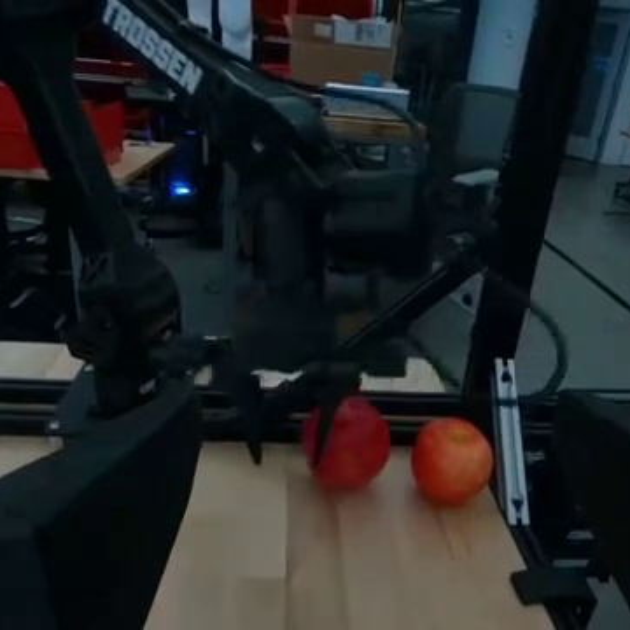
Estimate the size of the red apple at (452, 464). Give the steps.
Real size ~ 7.6 cm
Edge pixels: (452, 419), (452, 504)
Size in the image = 504 - 419 = 85 px
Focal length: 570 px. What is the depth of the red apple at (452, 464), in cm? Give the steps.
Distance = focal length * real size / size in the image = 570 * 7.6 / 85 = 51.0 cm
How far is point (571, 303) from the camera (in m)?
3.25
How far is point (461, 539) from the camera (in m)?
0.48
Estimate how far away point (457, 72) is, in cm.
458.8
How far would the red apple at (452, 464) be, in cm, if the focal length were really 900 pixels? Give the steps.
Distance = focal length * real size / size in the image = 900 * 7.6 / 85 = 80.5 cm
